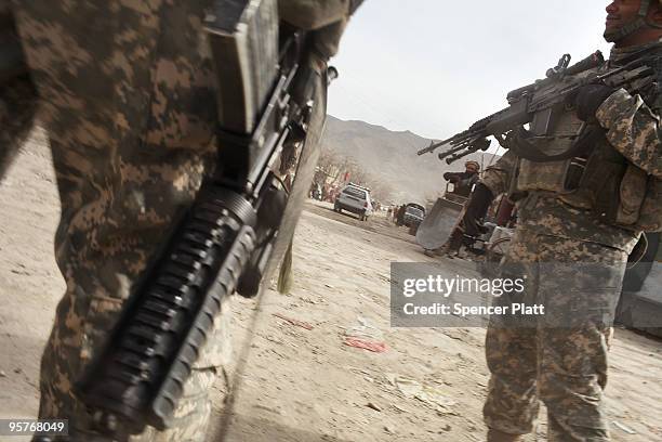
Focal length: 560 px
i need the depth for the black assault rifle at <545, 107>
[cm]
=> 190.1 cm
